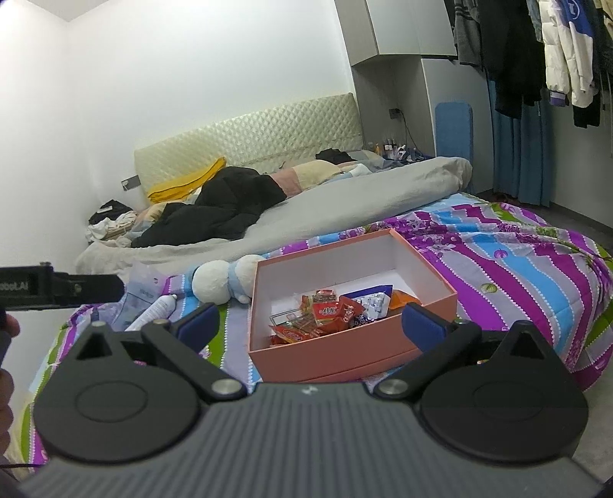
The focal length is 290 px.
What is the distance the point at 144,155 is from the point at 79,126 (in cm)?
74.0

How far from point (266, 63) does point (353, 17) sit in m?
0.780

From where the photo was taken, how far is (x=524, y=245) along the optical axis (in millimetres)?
612

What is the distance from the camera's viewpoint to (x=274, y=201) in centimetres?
121.5

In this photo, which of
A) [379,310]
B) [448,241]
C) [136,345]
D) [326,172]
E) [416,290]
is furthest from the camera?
[326,172]

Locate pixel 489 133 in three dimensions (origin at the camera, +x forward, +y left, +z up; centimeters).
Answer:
(205.4, -159.2, 92.4)

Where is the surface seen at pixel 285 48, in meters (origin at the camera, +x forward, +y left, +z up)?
(1.917, 0.205, 1.517)

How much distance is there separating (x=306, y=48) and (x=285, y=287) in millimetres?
2080

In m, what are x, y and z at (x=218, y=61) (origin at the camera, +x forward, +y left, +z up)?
(1.840, 0.729, 1.381)

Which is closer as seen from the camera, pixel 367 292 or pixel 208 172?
pixel 367 292

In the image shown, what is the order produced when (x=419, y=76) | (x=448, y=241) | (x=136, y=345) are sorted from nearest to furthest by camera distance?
1. (x=136, y=345)
2. (x=448, y=241)
3. (x=419, y=76)

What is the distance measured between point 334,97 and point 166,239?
5.697 ft

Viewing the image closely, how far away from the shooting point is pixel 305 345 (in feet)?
1.275

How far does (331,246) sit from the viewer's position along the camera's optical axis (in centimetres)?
67.5

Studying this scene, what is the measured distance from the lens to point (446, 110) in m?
1.720

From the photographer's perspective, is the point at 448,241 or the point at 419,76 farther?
the point at 419,76

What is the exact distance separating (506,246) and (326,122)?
1.794 meters

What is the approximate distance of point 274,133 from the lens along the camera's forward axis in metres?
2.064

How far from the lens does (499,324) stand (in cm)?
43.6

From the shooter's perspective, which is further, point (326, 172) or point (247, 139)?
point (247, 139)

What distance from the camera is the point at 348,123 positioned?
216.6cm

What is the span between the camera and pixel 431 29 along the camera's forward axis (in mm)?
1587

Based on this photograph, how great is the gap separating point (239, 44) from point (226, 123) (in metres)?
0.687
